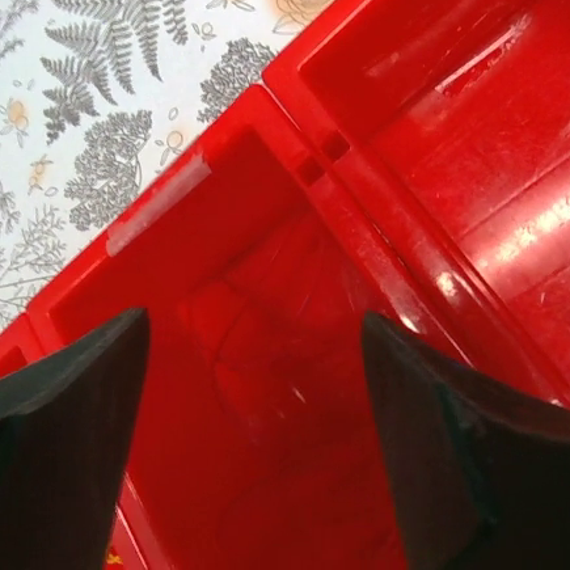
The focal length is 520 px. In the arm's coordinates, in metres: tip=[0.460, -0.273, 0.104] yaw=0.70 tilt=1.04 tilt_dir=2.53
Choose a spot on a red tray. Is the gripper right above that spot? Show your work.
Red tray: at (467, 173)
Spot straight below the gripper: (329, 319)
Error right in the image: about 0.057 m
Error up in the image: about 0.057 m
Image right, in the arm's axes = (cos(yaw), sin(yaw)) = (cos(0.70), sin(0.70)) = (0.765, 0.644)
Image up, in the arm's axes = (-sin(yaw), cos(yaw)) = (-0.644, 0.765)
Move = error right * image right + error up * image up = 0.057 * (0.765, 0.644) + 0.057 * (-0.644, 0.765) = (0.007, 0.080) m
New position = tip + move = (0.460, -0.273) + (0.007, 0.080) = (0.467, -0.193) m
Length of the move = sqrt(0.007^2 + 0.080^2) = 0.080 m
Lined up (within 0.02 m)? 0.080 >= 0.02, so no
